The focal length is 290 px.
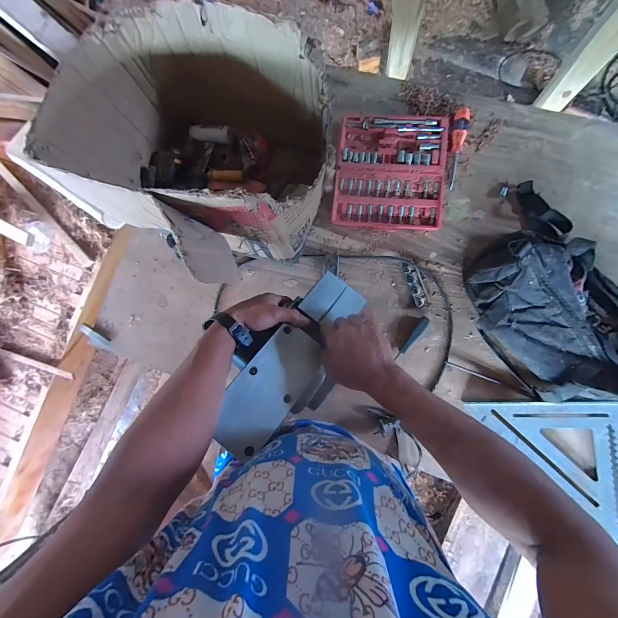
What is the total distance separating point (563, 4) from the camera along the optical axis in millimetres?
1394

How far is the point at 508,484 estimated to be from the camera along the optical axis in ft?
1.032

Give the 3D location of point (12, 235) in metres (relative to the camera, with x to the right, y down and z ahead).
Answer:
(-1.143, -0.289, 1.159)

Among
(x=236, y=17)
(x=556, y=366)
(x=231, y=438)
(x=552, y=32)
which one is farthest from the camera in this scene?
(x=552, y=32)

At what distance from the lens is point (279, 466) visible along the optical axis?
343 mm

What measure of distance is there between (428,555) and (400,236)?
0.555 metres

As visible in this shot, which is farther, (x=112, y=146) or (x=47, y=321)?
(x=47, y=321)

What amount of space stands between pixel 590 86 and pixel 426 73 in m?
0.755

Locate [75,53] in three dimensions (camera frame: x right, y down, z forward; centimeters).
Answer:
(-38.4, -42.2, 48.5)

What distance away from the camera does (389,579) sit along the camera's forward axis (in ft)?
0.765

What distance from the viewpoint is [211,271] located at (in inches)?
18.22

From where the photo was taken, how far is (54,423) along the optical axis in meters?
1.189

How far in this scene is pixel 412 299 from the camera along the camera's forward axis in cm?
63.4

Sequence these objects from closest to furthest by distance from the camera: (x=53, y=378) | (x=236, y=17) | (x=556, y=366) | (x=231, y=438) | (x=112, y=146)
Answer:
(x=231, y=438) → (x=236, y=17) → (x=556, y=366) → (x=112, y=146) → (x=53, y=378)

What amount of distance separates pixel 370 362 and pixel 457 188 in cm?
47.9

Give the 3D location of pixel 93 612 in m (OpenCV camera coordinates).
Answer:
(-0.130, 0.183, 0.185)

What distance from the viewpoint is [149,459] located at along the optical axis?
12.74 inches

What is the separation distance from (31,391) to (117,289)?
0.743 m

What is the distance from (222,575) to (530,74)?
2105 millimetres

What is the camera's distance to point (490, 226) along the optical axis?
2.044ft

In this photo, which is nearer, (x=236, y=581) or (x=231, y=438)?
(x=236, y=581)

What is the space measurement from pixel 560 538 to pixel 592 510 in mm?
457

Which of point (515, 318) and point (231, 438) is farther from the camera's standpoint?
point (515, 318)
